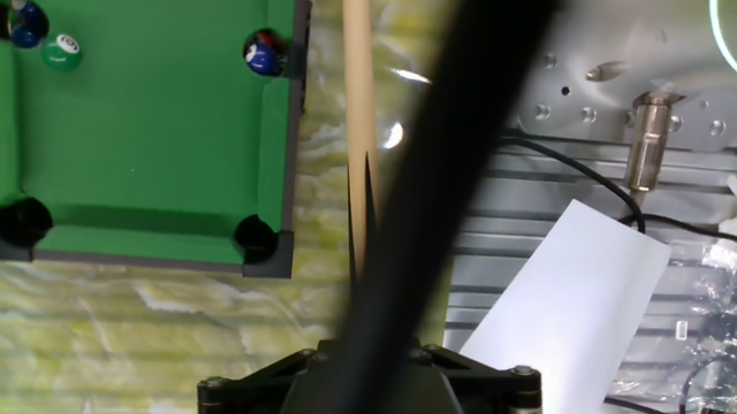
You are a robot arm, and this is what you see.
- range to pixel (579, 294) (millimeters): 457
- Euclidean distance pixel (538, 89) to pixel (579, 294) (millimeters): 189
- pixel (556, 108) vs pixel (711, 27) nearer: pixel (711, 27)
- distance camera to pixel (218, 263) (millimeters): 413
